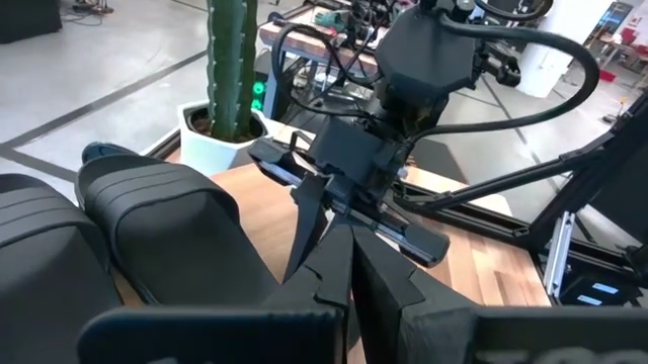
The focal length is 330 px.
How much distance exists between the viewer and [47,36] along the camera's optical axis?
2.729 meters

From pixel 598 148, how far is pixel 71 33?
3835 mm

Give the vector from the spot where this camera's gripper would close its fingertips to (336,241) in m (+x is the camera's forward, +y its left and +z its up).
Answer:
(-0.020, 0.007, 0.004)

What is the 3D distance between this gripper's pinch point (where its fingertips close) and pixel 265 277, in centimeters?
15.4

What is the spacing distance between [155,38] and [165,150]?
134.48 inches

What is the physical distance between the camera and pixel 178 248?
0.236 m

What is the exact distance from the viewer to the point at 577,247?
26.71 inches

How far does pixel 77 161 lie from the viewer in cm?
174.2

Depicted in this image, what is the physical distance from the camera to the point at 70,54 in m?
2.622

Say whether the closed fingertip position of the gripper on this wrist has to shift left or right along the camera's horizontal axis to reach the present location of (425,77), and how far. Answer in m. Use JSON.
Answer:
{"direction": "right", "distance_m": 0.063}

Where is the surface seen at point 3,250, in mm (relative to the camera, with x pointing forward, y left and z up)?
(187, 186, -37)

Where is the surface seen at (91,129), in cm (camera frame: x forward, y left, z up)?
(197.3, 142.9, 33.9)

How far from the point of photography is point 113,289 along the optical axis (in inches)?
8.31

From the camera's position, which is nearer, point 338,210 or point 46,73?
point 338,210

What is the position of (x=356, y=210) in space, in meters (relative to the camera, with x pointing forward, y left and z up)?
(0.271, -0.025, -0.021)

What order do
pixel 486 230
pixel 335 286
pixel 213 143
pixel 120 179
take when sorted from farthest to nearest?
pixel 486 230 → pixel 213 143 → pixel 120 179 → pixel 335 286

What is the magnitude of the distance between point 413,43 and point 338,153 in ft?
0.326

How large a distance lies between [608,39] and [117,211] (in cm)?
602.0

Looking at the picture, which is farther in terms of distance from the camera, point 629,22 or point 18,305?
point 629,22

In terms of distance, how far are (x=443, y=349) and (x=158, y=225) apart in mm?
236

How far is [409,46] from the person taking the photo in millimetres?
246

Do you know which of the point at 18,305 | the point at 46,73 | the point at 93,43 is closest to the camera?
the point at 18,305

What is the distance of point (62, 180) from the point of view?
161.8 centimetres

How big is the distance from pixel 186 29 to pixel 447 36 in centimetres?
424.6

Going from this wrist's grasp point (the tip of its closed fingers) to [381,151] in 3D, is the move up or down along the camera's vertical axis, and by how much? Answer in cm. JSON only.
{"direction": "up", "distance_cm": 4.5}

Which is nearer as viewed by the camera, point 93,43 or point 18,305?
point 18,305

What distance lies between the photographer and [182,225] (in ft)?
0.809
